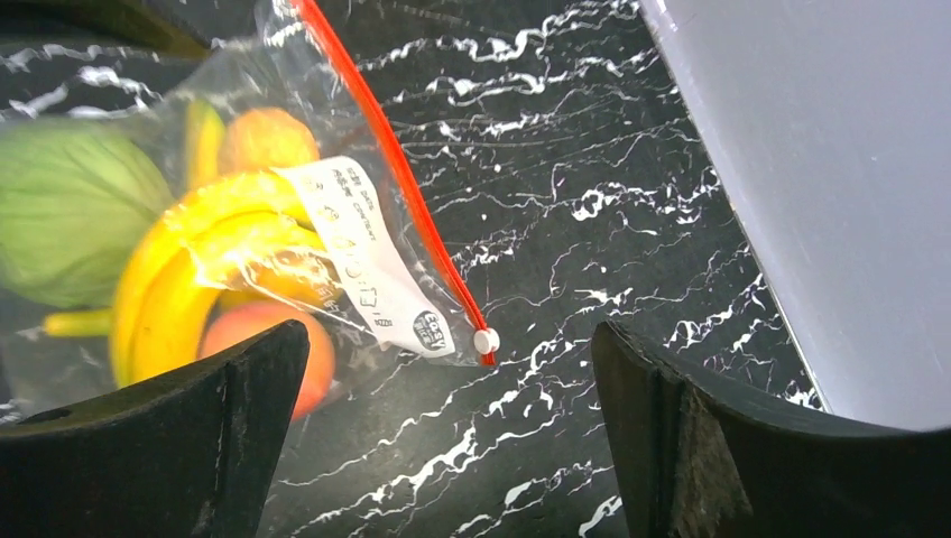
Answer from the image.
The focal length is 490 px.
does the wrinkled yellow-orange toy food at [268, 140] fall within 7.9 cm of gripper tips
No.
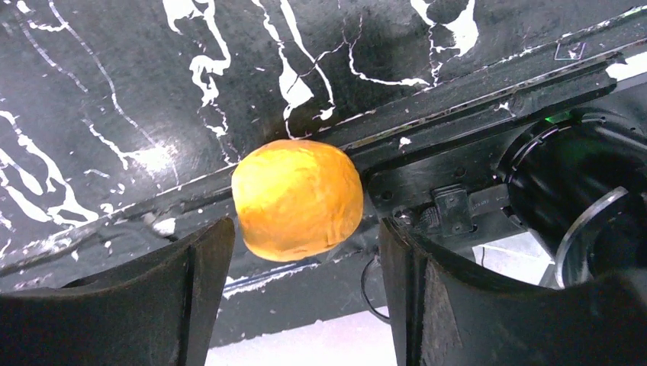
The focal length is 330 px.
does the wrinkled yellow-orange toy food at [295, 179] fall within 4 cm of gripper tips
Yes.
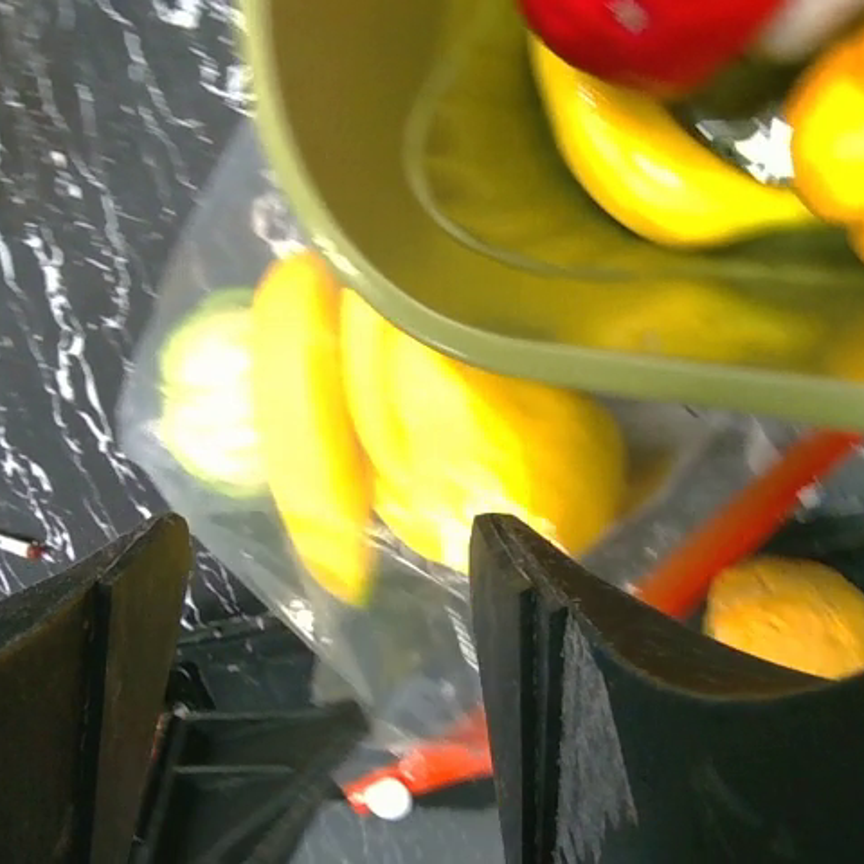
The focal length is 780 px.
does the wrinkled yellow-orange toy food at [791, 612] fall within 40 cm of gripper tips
Yes.
